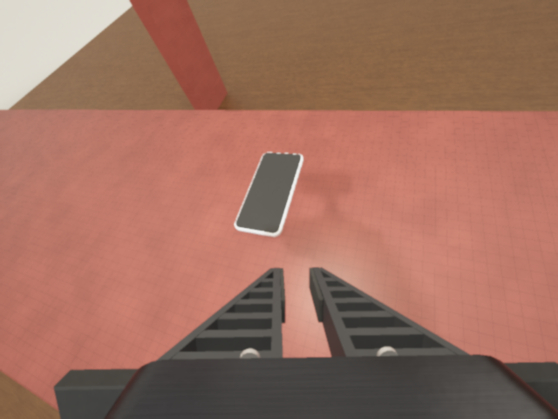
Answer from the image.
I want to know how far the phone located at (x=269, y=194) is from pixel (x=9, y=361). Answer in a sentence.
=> The actual distance between the phone located at (x=269, y=194) and pixel (x=9, y=361) is close to 40.7 cm.
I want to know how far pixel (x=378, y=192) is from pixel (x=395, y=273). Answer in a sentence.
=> The actual distance between pixel (x=378, y=192) and pixel (x=395, y=273) is close to 10.9 cm.
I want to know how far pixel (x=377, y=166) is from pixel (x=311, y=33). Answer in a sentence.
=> The actual distance between pixel (x=377, y=166) and pixel (x=311, y=33) is close to 267.1 cm.
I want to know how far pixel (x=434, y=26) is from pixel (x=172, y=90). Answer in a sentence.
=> The actual distance between pixel (x=434, y=26) and pixel (x=172, y=90) is close to 244.1 cm.
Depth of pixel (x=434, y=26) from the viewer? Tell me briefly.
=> The picture puts pixel (x=434, y=26) at a depth of 198.9 cm.
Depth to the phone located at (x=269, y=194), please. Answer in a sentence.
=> The distance from the camera to the phone located at (x=269, y=194) is 34.9 cm.
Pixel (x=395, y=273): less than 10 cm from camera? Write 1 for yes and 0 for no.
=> 0
